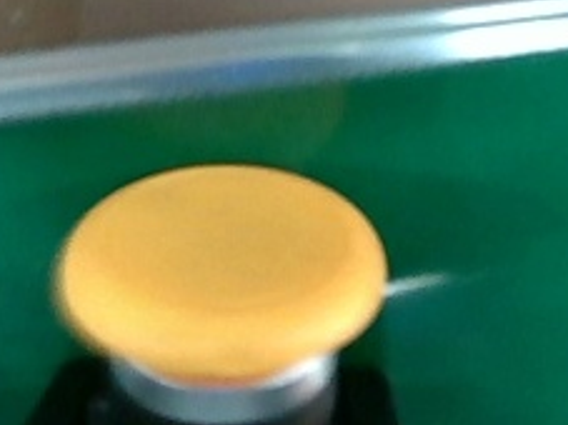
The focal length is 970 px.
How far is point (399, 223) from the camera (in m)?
0.141
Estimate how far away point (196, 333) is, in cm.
11.8
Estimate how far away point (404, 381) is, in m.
0.147
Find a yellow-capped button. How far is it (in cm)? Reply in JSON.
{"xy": [226, 273], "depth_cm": 12.5}
